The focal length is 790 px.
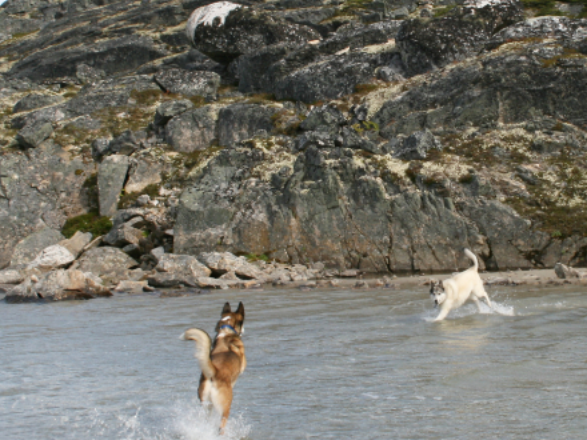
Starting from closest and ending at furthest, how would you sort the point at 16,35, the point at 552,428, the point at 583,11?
1. the point at 552,428
2. the point at 583,11
3. the point at 16,35

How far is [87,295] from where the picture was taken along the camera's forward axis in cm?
2444

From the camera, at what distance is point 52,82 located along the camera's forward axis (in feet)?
152

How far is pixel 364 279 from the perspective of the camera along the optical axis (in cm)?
2443

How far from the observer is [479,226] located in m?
25.0

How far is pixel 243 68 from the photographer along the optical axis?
41306 mm

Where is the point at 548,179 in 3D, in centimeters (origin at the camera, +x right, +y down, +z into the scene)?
(865, -133, 2593)

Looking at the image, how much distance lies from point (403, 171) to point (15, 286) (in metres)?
12.5

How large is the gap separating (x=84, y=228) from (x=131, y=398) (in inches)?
812

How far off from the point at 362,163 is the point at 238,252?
5188 millimetres

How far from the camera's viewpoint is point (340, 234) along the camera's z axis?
26701 mm

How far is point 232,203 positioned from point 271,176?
1.64m

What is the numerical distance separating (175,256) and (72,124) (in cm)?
1148

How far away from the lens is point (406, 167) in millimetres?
27087

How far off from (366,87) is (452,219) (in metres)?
12.4

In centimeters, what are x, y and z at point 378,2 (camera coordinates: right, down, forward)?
(495, -1301, 4609)

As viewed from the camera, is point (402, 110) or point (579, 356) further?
point (402, 110)

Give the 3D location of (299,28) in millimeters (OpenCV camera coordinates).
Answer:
(295, -10507, 43203)

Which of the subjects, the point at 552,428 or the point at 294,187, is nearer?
the point at 552,428

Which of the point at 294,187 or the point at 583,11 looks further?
the point at 583,11

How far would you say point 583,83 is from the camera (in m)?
28.9

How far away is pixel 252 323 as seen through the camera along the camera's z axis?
697 inches

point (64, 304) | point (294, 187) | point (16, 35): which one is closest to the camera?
point (64, 304)
